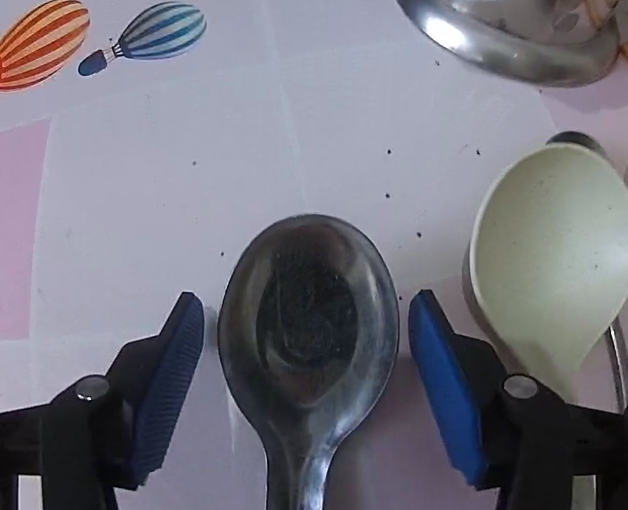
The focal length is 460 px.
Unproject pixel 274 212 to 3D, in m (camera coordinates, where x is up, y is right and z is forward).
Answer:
(0.014, -0.013, 0.144)

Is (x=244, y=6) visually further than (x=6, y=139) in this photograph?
Yes

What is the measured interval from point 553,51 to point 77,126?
198 mm

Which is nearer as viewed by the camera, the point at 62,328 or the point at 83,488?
the point at 83,488

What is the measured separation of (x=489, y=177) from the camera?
5.72 inches

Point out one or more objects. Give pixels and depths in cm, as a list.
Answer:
- metal spoon [305,311]: 10.7 cm

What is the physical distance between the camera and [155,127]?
0.16 m

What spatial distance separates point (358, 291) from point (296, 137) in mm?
69

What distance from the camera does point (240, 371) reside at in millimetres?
108

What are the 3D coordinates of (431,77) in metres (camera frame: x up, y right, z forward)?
(0.068, 0.046, 0.162)

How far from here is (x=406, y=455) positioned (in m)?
0.12

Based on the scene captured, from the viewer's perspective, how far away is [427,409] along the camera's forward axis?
119 millimetres

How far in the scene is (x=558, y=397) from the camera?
7.5 centimetres

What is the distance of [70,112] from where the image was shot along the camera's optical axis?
0.16 m

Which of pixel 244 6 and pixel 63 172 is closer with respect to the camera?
pixel 63 172

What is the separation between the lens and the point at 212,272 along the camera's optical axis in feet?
0.45

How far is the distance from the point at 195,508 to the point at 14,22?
245 mm

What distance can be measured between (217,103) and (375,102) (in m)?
0.06
